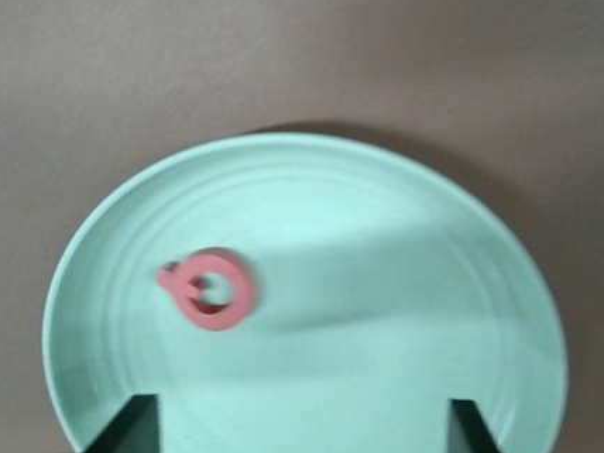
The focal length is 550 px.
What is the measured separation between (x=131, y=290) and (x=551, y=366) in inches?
6.48

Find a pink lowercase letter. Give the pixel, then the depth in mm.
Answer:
[209,290], 223 mm

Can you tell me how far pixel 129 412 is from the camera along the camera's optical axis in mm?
142

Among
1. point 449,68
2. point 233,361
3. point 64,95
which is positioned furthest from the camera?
point 233,361

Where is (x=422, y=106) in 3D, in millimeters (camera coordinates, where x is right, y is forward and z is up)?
(44, 195, 43)

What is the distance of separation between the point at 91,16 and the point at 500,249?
16.8 cm

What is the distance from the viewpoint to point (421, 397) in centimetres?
22.7

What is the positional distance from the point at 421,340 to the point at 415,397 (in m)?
0.027

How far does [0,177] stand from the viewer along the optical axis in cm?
22.9

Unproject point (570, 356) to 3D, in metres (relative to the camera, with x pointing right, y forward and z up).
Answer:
(0.111, 0.218, -0.054)

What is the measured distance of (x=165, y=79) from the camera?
0.206m

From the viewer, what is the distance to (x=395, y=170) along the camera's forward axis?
0.181 metres

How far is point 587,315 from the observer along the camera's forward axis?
21.1 centimetres

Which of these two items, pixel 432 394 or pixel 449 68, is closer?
pixel 449 68

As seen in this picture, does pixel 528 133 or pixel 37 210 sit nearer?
pixel 528 133

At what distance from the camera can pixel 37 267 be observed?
9.48 inches

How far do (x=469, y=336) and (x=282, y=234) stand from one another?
0.276 feet

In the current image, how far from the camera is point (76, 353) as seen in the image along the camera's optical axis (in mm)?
229
